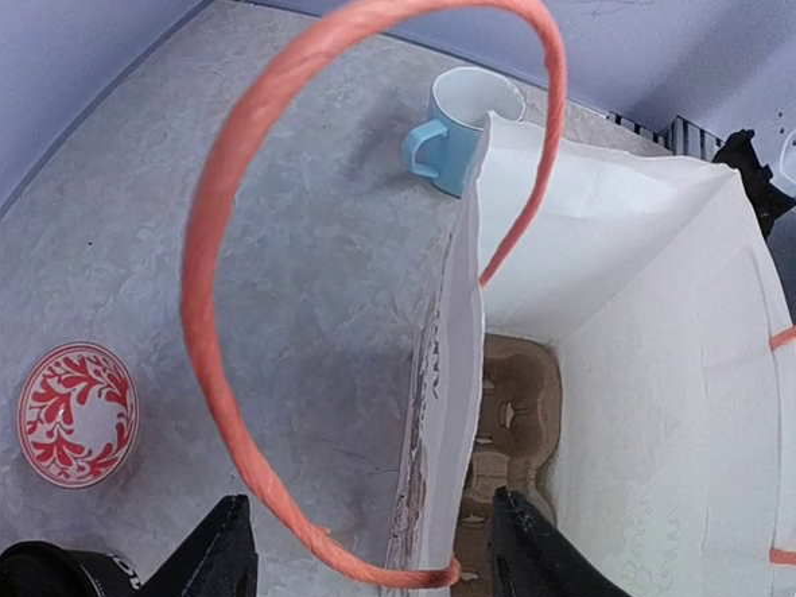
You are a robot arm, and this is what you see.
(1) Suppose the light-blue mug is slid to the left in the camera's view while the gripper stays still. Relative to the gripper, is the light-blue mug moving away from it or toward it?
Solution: toward it
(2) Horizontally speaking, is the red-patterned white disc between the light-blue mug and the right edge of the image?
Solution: no
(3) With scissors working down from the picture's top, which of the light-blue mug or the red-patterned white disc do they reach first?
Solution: the light-blue mug
